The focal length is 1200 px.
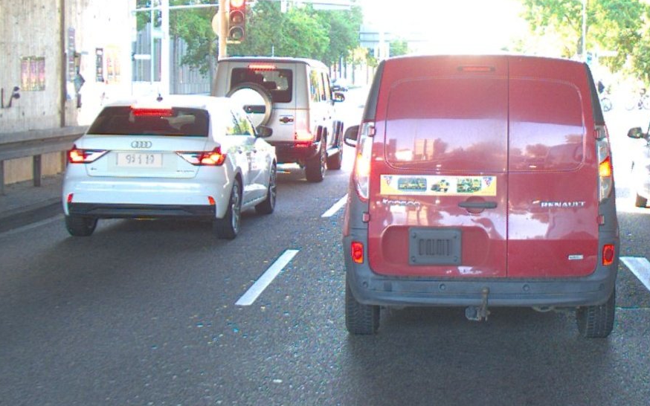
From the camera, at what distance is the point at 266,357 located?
23.8 feet

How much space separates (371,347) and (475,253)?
2.80ft

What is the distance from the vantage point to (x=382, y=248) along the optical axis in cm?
733

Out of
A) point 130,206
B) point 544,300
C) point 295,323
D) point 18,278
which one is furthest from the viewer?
point 130,206

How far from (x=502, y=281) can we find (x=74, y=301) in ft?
11.4

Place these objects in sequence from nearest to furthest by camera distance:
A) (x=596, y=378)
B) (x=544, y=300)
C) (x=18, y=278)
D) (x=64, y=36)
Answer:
(x=596, y=378), (x=544, y=300), (x=18, y=278), (x=64, y=36)

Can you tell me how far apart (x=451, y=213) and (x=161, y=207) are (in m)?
5.47

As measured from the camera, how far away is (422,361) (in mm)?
7217

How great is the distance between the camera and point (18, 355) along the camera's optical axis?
24.1 ft

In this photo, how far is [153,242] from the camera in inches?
486

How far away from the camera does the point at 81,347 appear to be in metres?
7.53

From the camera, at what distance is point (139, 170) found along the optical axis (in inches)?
483

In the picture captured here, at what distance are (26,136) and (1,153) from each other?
77 cm

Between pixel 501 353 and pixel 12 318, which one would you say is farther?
pixel 12 318

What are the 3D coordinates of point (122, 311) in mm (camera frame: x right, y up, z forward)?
(-1409, -722, 8792)

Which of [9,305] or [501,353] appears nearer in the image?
[501,353]

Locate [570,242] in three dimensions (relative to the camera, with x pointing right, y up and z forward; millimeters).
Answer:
(1483, -233, 7191)

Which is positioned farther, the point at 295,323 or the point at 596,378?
the point at 295,323

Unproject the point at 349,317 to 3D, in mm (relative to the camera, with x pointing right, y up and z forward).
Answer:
(174, -726, 8174)

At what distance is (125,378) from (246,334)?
129 centimetres

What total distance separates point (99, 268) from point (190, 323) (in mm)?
2653

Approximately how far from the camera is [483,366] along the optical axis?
708cm

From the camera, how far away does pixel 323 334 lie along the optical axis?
313 inches
